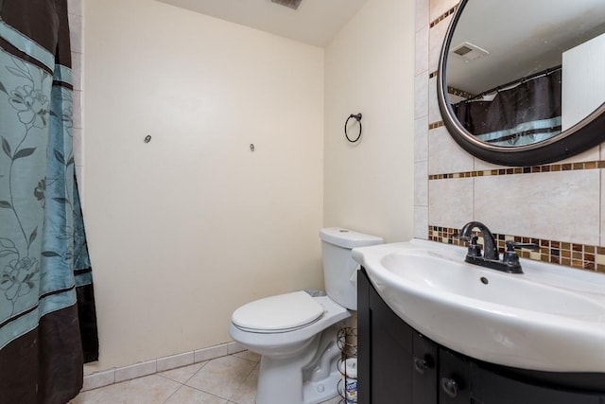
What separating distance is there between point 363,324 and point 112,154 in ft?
4.84

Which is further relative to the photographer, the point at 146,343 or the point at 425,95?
the point at 146,343

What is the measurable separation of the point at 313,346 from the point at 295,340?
10.2 inches

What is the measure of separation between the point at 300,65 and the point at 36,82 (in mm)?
1383

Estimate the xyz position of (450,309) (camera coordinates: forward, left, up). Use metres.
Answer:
(0.44, -0.25, -0.18)

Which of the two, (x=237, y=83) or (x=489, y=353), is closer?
(x=489, y=353)

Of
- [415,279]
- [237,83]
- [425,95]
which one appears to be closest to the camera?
[415,279]

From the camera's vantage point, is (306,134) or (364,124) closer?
(364,124)

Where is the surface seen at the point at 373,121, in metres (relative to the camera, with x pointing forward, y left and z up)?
(1.38, -0.38, 0.43)

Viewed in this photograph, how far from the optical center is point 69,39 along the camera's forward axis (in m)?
1.22

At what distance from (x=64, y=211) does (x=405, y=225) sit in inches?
60.7

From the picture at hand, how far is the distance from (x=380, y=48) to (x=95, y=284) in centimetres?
193

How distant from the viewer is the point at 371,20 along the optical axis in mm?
1391

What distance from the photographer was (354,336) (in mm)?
1504

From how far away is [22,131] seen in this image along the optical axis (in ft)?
2.99

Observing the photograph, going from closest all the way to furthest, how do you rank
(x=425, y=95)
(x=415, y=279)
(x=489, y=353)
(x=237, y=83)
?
(x=489, y=353) → (x=415, y=279) → (x=425, y=95) → (x=237, y=83)

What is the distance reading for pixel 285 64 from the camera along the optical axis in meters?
1.76

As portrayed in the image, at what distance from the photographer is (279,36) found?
1.73 meters

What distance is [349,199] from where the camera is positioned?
158cm

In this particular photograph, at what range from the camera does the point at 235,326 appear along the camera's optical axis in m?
1.16

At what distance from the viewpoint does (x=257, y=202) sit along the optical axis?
169cm

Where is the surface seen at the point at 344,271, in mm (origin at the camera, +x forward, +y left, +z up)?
(1308, -213, -349)

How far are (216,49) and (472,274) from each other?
174cm
